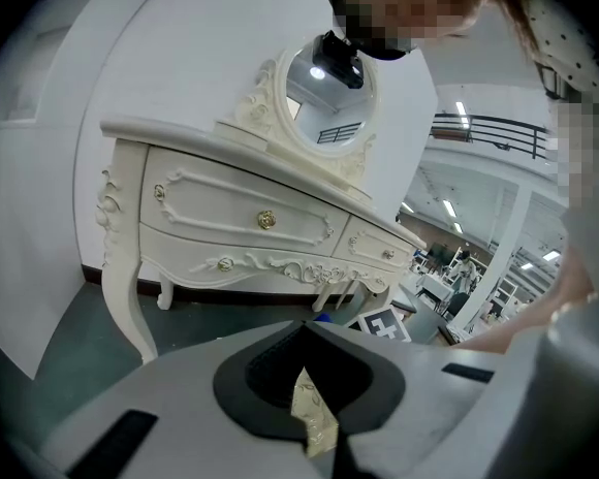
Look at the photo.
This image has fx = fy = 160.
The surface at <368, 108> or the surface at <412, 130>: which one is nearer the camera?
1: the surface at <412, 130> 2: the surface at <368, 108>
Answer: 2
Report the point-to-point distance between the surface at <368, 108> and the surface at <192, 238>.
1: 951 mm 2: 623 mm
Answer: 1
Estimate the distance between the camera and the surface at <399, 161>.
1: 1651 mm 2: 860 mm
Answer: 2
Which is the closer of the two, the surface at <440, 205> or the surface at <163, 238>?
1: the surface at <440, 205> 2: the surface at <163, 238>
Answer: 2
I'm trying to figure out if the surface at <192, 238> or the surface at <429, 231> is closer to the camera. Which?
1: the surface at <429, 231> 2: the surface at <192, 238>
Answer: 2
